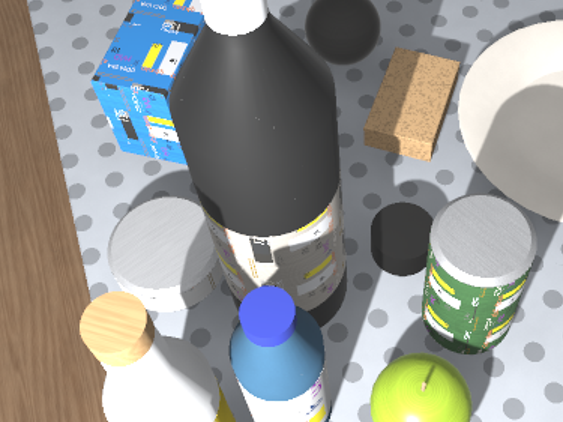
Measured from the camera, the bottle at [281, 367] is 472 mm away.
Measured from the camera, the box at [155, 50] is 649 mm away.
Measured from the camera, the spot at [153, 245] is 632 mm away.
